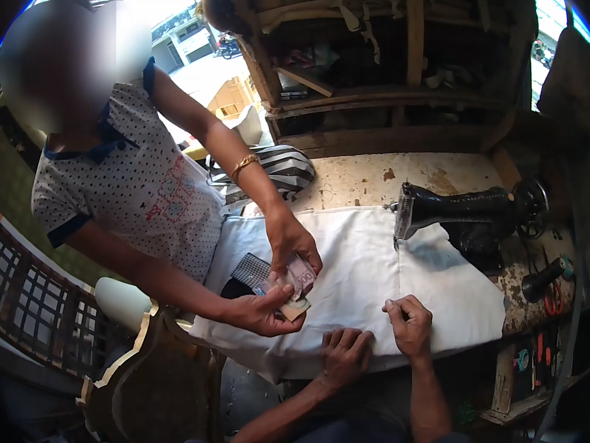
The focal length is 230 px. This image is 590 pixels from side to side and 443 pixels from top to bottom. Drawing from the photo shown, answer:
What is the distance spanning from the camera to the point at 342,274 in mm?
486

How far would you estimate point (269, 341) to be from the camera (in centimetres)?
43.0

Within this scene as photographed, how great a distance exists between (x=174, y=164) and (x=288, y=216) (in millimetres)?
268

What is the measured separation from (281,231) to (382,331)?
29.2 cm

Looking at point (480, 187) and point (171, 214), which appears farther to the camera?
point (480, 187)

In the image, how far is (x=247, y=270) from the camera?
0.540m

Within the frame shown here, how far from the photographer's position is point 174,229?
468mm

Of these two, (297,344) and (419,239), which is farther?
(419,239)

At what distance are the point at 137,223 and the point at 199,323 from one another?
0.295 meters

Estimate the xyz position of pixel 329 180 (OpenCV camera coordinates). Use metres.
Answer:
(0.103, -0.123, 0.665)

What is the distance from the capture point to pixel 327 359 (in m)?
0.367

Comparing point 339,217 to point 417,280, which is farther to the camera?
point 339,217

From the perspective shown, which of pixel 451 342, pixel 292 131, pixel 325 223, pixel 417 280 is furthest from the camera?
pixel 292 131

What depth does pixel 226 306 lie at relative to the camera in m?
0.302

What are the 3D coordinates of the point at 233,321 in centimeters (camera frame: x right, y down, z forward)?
(-9.0, 14.4, 29.7)

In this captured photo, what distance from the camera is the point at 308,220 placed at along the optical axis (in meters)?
0.590

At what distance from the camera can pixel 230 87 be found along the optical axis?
2.505m

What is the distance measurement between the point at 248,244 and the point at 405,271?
0.403 metres

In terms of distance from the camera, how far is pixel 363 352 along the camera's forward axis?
349 millimetres

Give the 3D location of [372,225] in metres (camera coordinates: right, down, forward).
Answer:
(0.188, 0.010, 0.530)

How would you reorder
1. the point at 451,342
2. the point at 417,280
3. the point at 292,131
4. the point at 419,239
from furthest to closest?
the point at 292,131 > the point at 419,239 > the point at 417,280 > the point at 451,342

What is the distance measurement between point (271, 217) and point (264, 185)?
5.0cm

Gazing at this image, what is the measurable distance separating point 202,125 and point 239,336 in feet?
1.492
